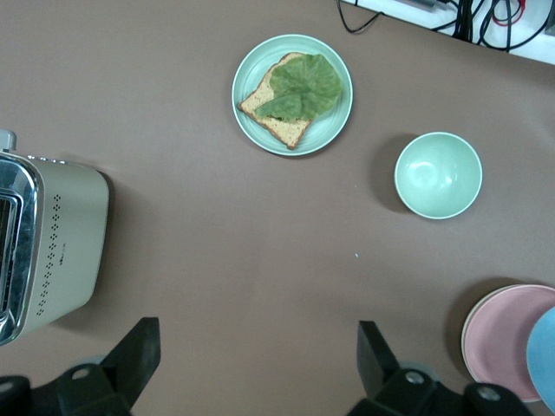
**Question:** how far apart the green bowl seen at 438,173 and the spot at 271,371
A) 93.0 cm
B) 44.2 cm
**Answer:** B)

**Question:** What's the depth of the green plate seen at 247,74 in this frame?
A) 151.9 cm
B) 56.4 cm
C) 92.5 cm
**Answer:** B)

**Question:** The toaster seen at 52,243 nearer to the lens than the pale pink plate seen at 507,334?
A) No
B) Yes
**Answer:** B)

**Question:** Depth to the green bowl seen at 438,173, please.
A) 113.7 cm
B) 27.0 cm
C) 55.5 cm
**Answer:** C)

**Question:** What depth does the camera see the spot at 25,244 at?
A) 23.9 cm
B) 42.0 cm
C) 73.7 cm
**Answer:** B)

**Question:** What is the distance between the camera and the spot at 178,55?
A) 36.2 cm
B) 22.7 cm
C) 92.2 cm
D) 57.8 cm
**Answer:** D)

